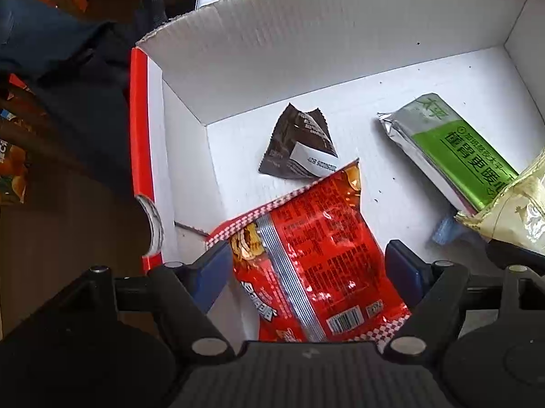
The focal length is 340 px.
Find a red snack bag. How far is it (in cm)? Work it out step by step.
Pixel: (313, 254)
Endpoints: (247, 293), (378, 246)
Span in pixels = √((378 - 247)² + (293 - 246)²) = 139 px
Real span ≈ 7.5 cm
Distance = focal length · real span / span in pixels = 340 · 7.5 / 139 = 18.3 cm
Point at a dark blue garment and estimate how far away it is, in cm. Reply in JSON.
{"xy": [32, 45], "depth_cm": 43.1}
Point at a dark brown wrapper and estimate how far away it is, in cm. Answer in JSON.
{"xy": [296, 149], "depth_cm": 21.5}
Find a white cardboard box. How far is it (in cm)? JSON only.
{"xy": [358, 23], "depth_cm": 20.7}
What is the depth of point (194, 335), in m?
0.062
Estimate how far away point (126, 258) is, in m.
0.979
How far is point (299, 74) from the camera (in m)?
0.240
